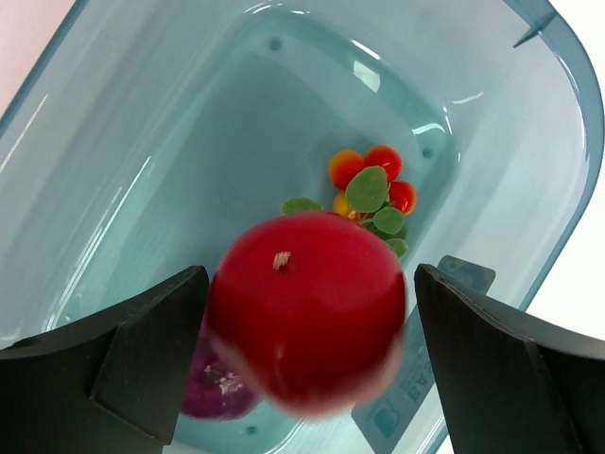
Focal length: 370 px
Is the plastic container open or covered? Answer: The container is open at the top.
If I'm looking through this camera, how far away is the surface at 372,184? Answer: around 226 millimeters
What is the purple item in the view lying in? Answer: It is lying in a clear, bluish plastic container.
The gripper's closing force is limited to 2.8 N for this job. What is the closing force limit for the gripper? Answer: 2.8 N
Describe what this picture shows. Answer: A dark two-fingered gripper holds a shiny round red object over a clear bluish bin that contains a purple item and a cluster of small red and orange balls with green leaves.
